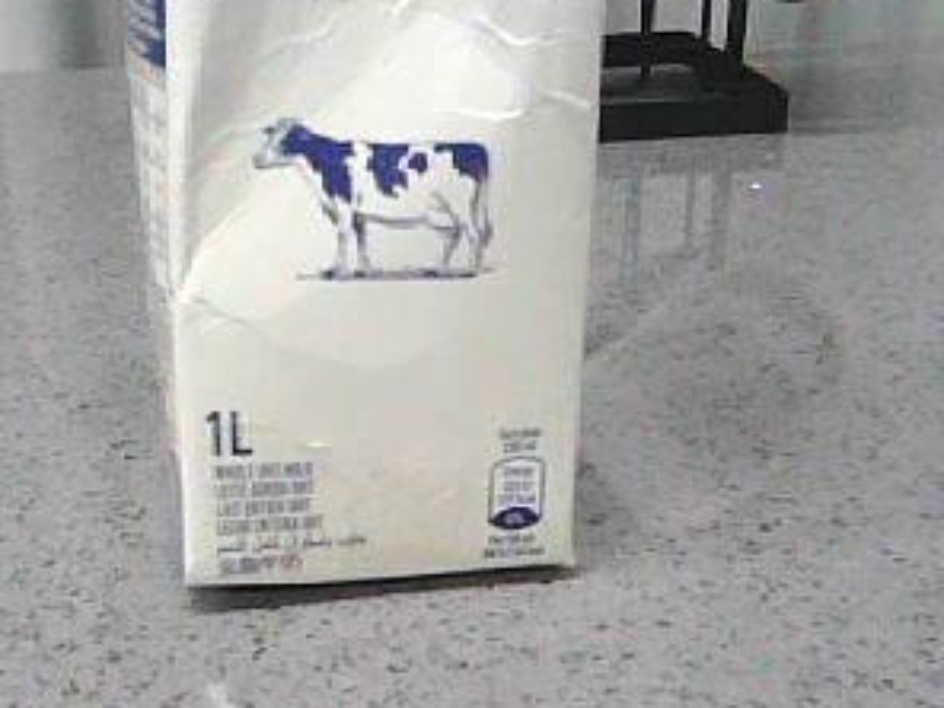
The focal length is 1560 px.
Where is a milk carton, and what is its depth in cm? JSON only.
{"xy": [365, 1], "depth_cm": 24.3}
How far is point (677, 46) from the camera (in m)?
0.654
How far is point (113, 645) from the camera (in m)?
0.277
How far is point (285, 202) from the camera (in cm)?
25.4
